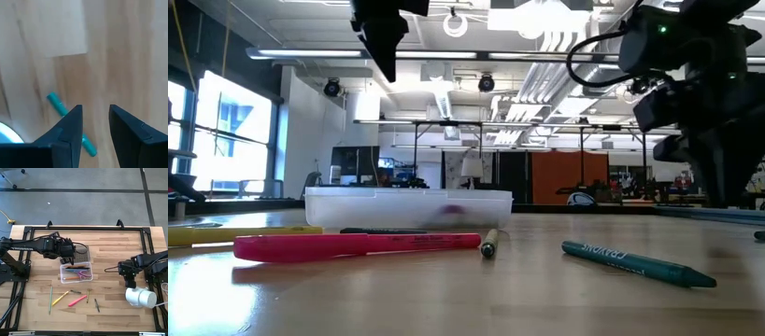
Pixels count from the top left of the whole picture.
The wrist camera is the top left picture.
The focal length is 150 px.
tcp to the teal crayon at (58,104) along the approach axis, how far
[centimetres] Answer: 3.3 cm forward.
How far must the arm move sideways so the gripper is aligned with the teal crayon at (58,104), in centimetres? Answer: Approximately 3.3 cm left.
